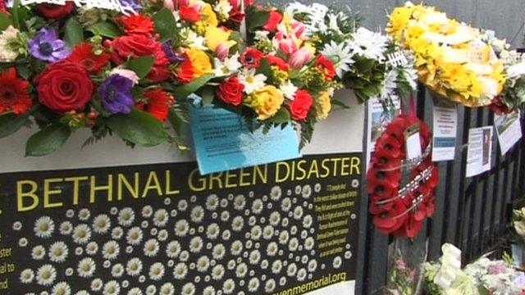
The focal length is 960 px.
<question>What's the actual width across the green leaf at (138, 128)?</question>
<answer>Side to side, the width of the green leaf at (138, 128) is about 0.06 m.</answer>
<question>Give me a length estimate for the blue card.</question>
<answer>The overall length of the blue card works out to 0.22 m.</answer>
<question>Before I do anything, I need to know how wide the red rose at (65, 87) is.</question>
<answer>Measured across, the red rose at (65, 87) comes to 0.09 m.</answer>
